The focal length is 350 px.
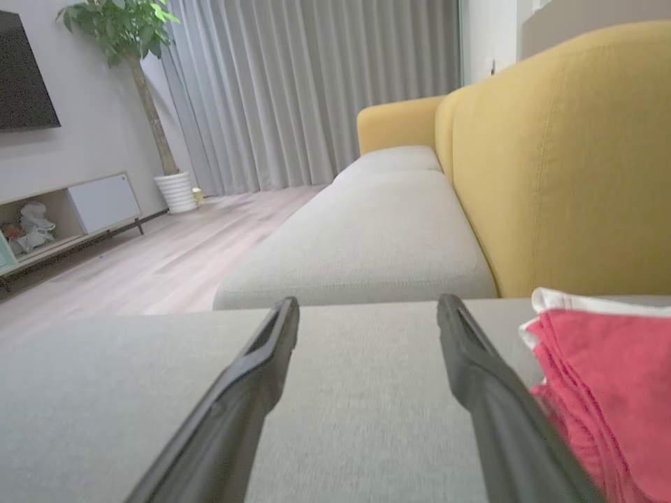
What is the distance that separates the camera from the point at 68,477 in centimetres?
27.1

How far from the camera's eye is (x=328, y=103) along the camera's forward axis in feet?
12.214

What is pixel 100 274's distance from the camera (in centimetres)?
211.4

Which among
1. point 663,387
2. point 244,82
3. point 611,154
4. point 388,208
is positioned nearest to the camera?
point 663,387

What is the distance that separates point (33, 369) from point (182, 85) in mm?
4181

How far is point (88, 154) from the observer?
2.908 meters

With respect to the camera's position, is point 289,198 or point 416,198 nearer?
point 416,198

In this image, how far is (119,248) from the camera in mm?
2637

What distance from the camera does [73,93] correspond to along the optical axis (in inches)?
111.36

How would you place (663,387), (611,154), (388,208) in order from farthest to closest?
(388,208)
(611,154)
(663,387)

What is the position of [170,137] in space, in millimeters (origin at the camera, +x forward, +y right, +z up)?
(3862, -1727, 1190)

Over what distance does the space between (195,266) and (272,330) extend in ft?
6.558

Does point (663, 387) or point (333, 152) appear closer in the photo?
point (663, 387)

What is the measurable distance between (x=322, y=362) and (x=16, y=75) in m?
3.164

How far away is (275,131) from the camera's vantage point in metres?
3.940

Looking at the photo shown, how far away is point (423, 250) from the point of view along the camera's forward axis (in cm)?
66.7

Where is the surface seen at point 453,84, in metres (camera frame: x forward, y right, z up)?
(3.407, 1.156, 1.639)

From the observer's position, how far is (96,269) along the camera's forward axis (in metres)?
2.240

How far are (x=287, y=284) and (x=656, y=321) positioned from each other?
55.7 centimetres

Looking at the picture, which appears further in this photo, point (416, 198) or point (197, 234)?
point (197, 234)

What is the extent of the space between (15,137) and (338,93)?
8.644 ft

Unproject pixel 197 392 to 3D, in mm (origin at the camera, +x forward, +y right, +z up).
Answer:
(338, -135, -138)

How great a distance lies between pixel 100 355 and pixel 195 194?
3570 millimetres
